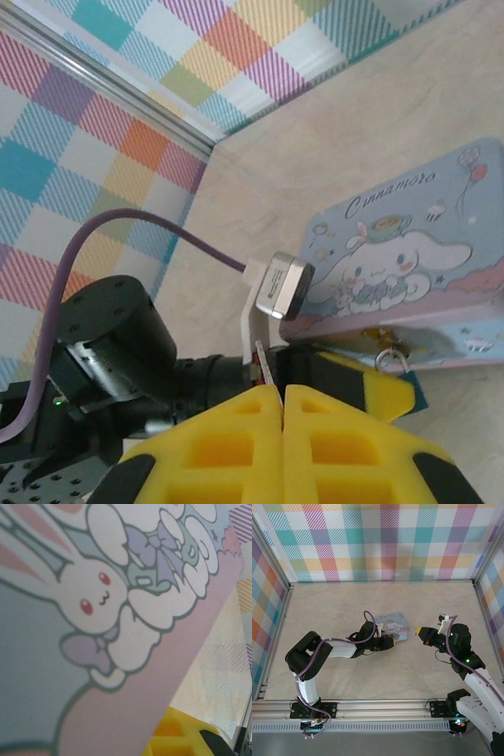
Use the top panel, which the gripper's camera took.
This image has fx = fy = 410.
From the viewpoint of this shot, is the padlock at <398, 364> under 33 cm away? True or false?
true
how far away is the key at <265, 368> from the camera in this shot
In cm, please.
approximately 24 cm
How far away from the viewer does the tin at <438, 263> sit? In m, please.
approximately 0.24 m
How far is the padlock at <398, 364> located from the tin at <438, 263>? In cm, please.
approximately 7 cm
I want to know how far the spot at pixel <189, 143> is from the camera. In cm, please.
approximately 95 cm
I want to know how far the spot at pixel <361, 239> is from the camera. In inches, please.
approximately 12 in
